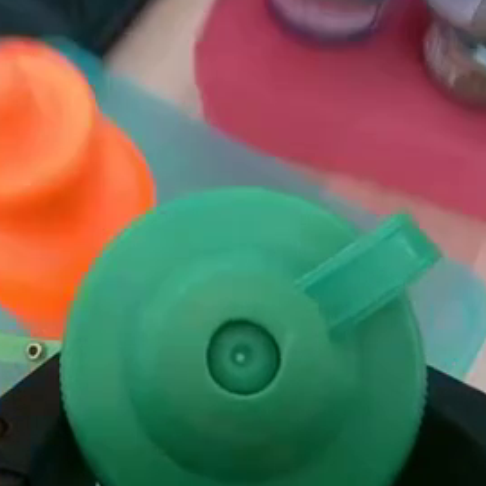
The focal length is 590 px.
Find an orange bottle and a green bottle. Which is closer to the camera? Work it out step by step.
Orange bottle: pixel (22, 170), depth ≈ 16.2 cm
Green bottle: pixel (242, 373), depth ≈ 7.0 cm
Compare the depths: 7.0 < 16.2
Answer: green bottle
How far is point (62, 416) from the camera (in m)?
0.075
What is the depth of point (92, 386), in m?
0.073
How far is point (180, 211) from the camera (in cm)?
7.7
